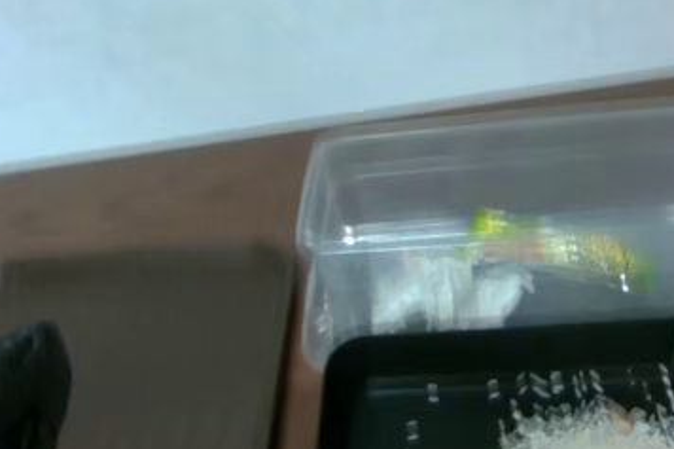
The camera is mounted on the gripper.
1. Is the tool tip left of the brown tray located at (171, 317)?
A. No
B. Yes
A.
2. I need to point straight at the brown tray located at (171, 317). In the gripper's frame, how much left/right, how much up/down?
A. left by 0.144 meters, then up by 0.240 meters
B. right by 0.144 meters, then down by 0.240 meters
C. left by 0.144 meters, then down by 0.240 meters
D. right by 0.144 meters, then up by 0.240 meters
C.
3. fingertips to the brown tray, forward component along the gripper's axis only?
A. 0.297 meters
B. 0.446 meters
A.
